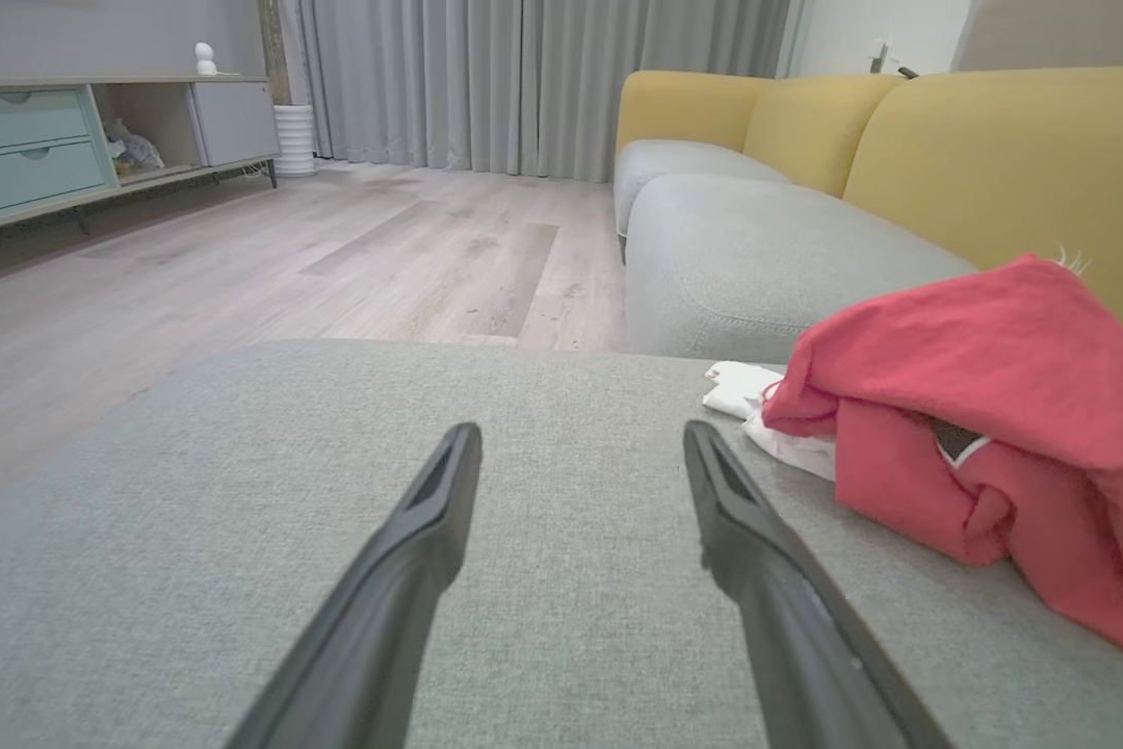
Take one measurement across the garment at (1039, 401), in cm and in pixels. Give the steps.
Physical span ~ 12.3 cm
Edge pixels: (957, 561), (1094, 296)
Span in pixels = sqrt((1094 - 957)**2 + (561 - 296)**2) = 298 px
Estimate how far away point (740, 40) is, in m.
2.99
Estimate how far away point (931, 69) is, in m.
1.55
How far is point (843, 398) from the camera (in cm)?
22.3
